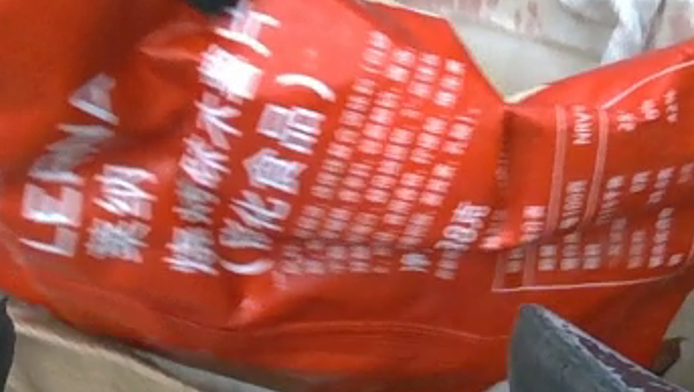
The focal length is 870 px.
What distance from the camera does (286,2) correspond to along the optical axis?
17.8cm

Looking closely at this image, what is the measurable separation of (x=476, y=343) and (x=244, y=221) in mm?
68

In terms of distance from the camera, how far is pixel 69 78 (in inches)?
6.49

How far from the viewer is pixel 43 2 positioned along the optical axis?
0.153m

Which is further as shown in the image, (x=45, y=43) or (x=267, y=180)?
(x=267, y=180)

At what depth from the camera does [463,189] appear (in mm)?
189

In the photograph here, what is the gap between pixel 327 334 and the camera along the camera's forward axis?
211 millimetres

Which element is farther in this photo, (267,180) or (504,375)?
(504,375)

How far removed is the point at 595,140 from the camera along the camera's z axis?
0.616ft

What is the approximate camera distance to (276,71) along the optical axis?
178 millimetres

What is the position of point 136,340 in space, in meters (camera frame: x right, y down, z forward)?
(-0.054, 0.037, 0.221)

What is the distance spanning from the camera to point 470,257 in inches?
7.94

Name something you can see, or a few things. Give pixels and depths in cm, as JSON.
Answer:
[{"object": "packet", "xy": [327, 175], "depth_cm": 18.6}]

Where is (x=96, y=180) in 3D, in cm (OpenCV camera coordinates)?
(-5.4, -0.3, 18.4)

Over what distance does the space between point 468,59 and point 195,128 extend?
0.197 feet

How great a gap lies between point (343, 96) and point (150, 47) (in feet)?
0.132

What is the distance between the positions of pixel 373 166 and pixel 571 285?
0.062m

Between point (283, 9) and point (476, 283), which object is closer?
point (283, 9)
